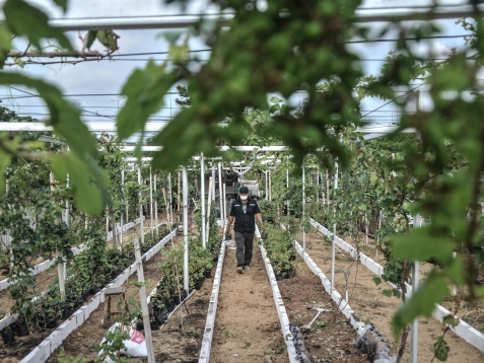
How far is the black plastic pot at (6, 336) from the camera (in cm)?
555.1
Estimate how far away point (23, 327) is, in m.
5.816
